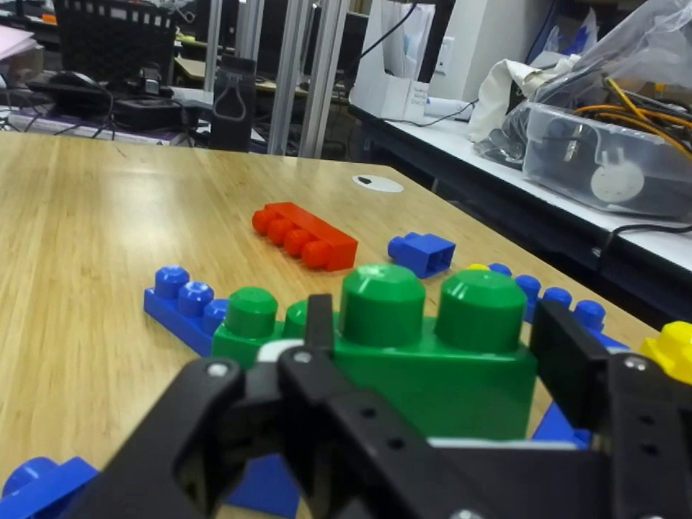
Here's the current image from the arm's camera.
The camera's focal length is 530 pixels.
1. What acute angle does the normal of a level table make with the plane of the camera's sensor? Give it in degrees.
23
